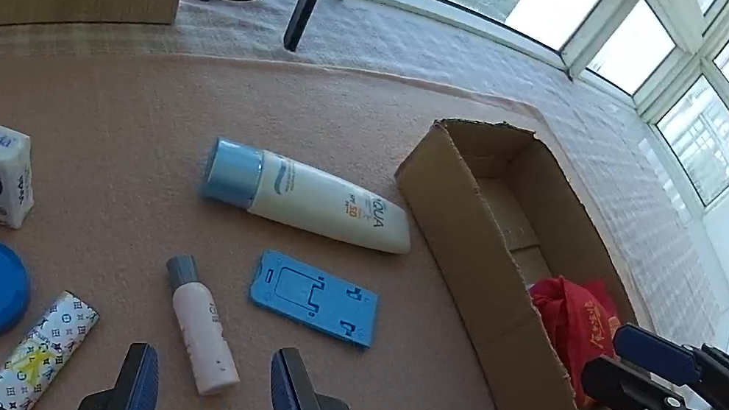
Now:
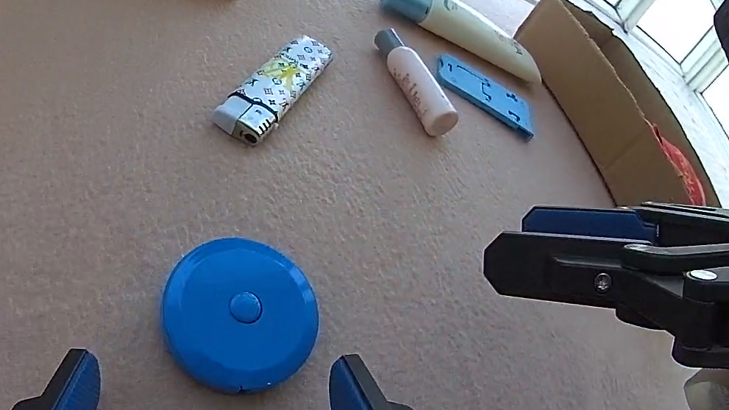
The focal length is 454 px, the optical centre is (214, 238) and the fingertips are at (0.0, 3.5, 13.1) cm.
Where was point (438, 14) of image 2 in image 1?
[265, 199]
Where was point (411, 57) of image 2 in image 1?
[196, 300]
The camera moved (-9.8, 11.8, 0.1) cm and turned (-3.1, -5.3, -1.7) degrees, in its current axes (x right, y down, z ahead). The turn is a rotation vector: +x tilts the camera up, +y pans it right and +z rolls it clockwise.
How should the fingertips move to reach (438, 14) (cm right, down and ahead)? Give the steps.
Same point in image 1: (265, 199)
Lens distortion: too large to triangulate
Estimated depth ≈ 25.2 cm
Right of the camera ≈ 15.1 cm
Down from the camera ≈ -15.1 cm
Offset = (right, down, depth) - fingertips = (15.1, -15.1, 25.2) - (0.0, 3.5, 13.1) = (15.1, -18.6, 12.1) cm
Is that point where the fingertips would close? no
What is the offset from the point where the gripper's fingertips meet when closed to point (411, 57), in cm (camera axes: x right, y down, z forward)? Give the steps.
Same point in image 1: (196, 300)
Lens distortion: too large to triangulate
Estimated depth ≈ 21.7 cm
Right of the camera ≈ 10.8 cm
Down from the camera ≈ -9.9 cm
Offset = (right, down, depth) - fingertips = (10.8, -9.9, 21.7) - (0.0, 3.5, 13.1) = (10.8, -13.4, 8.6) cm
Is that point where the fingertips would close? no
